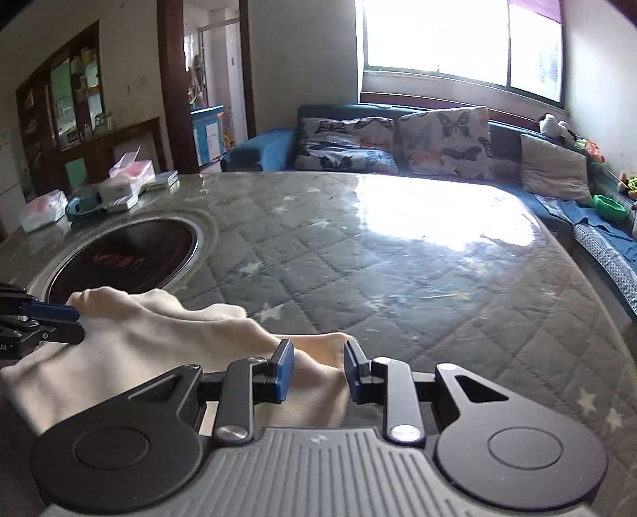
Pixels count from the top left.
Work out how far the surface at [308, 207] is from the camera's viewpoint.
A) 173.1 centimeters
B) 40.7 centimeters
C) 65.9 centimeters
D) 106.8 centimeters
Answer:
B)
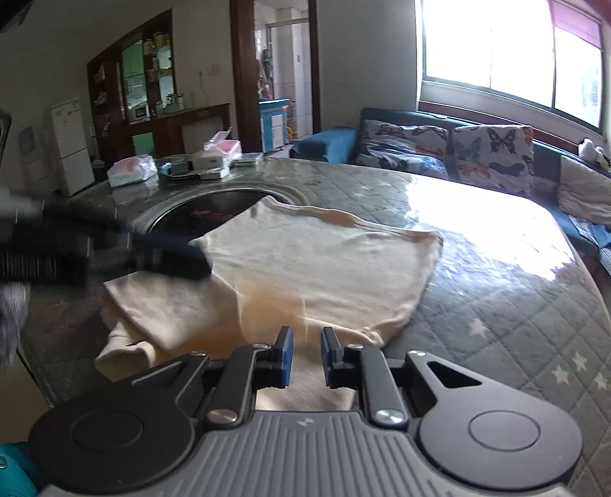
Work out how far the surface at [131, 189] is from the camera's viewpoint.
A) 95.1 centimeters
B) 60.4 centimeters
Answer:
B)
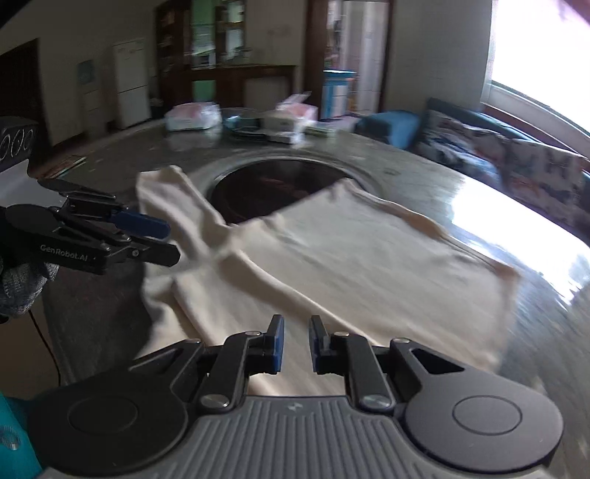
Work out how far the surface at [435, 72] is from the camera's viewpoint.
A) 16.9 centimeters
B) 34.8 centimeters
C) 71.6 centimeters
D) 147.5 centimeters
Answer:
D)
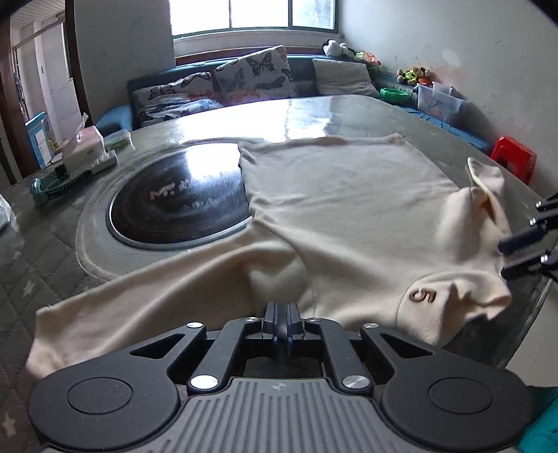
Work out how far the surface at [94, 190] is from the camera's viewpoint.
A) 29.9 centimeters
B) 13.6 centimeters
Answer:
A)
